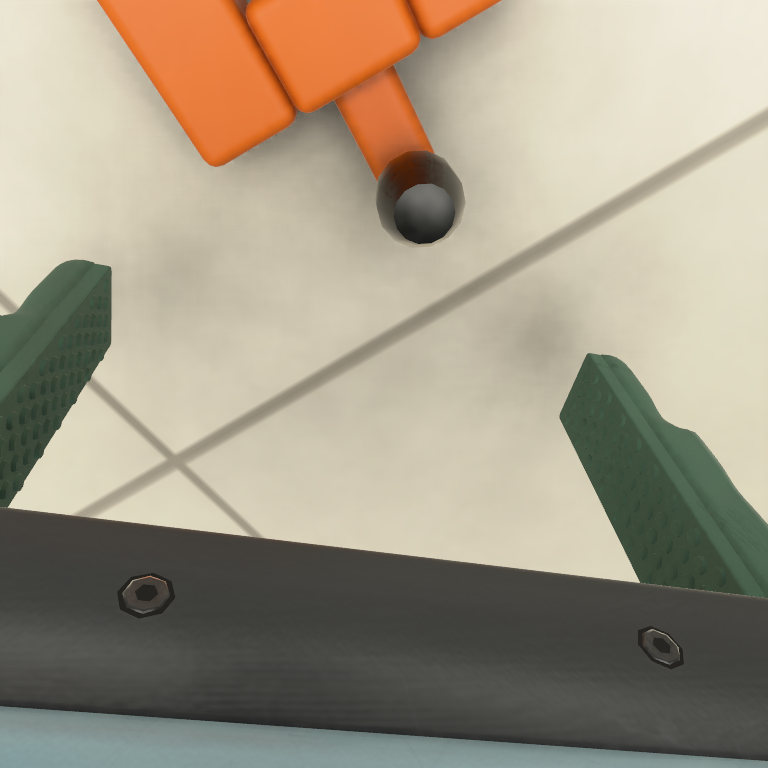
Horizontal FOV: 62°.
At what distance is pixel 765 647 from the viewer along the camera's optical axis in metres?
0.068

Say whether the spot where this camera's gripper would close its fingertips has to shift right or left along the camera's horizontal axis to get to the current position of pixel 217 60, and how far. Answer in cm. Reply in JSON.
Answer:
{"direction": "left", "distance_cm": 2.5}

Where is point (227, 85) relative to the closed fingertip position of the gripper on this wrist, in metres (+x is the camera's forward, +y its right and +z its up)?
(-0.030, -0.023, 0.049)

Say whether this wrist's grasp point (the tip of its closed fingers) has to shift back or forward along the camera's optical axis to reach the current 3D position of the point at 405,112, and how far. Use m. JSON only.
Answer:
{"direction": "back", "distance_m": 0.020}

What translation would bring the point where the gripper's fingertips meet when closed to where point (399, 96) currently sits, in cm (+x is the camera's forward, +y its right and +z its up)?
(-2.2, 1.0, 5.0)

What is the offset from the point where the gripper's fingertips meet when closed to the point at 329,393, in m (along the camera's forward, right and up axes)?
(0.033, -0.009, -0.011)

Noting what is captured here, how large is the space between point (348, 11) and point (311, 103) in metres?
0.017

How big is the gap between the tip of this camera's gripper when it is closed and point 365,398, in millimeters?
37

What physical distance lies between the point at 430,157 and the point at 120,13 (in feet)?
0.203

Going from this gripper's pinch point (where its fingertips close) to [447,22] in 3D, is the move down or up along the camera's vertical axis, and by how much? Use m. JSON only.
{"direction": "up", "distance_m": 0.059}

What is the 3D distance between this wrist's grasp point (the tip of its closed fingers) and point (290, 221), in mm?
36

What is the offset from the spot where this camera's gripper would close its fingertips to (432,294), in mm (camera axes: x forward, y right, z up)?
(18, 20, 15)

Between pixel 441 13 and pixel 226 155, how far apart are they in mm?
49

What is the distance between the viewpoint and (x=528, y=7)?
0.136m

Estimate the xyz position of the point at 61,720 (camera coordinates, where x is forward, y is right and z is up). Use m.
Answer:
(0.046, -0.023, -0.024)

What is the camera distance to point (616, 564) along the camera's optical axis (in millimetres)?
232

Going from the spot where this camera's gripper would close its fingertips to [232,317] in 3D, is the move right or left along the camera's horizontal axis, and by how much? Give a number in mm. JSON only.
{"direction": "left", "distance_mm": 34}

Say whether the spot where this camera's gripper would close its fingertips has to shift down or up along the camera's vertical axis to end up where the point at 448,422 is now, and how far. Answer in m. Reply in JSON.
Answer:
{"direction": "down", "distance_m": 0.020}

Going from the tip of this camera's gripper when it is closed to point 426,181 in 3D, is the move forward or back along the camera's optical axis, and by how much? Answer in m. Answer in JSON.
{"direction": "back", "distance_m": 0.031}

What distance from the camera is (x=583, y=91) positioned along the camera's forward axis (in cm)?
14.6
